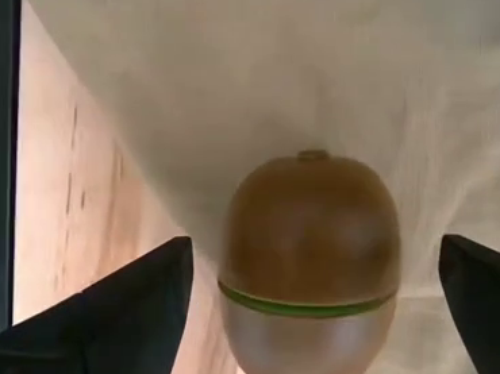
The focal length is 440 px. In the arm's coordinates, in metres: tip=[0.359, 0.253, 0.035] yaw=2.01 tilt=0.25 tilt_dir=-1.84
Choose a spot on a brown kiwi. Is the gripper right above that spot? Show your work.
Brown kiwi: pixel (308, 278)
Where the gripper would land: (323, 255)
Offset right in the image ≈ -0.003 m
Offset up in the image ≈ -0.005 m
Image right, in the arm's axes = (cos(yaw), sin(yaw)) = (cos(2.01), sin(2.01)) = (-0.425, 0.905)
Image up, in the arm's axes = (-sin(yaw), cos(yaw)) = (-0.905, -0.425)
Move = offset right · image right + offset up · image up = -0.003 · (-0.425, 0.905) + (-0.005) · (-0.905, -0.425) = (0.006, -0.001) m
Goal = tip + move = (0.359, 0.253) + (0.006, -0.001) = (0.365, 0.252) m
Length of the move = √(0.006² + (-0.001)²) = 0.006 m
Lined up (within 0.02 m)? 0.006 < 0.02, so yes
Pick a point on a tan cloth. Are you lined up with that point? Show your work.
Tan cloth: pixel (462, 65)
Where the gripper would land: (323, 255)
Offset right in the image ≈ 0.034 m
Offset up in the image ≈ 0.047 m
Image right, in the arm's axes = (cos(yaw), sin(yaw)) = (cos(2.01), sin(2.01)) = (-0.425, 0.905)
Image up, in the arm's axes = (-sin(yaw), cos(yaw)) = (-0.905, -0.425)
Move = offset right · image right + offset up · image up = 0.034 · (-0.425, 0.905) + 0.047 · (-0.905, -0.425) = (-0.057, 0.011) m
Goal = tip + move = (0.359, 0.253) + (-0.057, 0.011) = (0.302, 0.264) m
Length of the move = √((-0.057)² + 0.011²) = 0.058 m
Lined up (within 0.02 m)? 0.058 ≥ 0.02, so no
